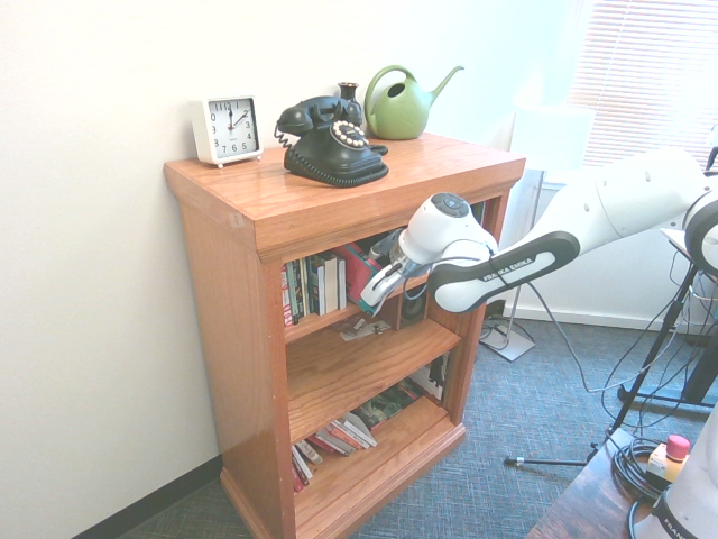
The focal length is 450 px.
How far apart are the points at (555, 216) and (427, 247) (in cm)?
23.4
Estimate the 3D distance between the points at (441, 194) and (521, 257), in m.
0.196
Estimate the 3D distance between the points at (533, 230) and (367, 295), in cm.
35.1
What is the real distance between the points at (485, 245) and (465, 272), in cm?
10.0
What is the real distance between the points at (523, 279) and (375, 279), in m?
0.287
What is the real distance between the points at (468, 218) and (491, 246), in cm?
7.4
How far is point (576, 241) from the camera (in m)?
0.662
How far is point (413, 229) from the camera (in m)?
0.836
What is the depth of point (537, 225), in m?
0.692
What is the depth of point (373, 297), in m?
0.904
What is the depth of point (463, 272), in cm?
74.5
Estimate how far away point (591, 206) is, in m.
0.646
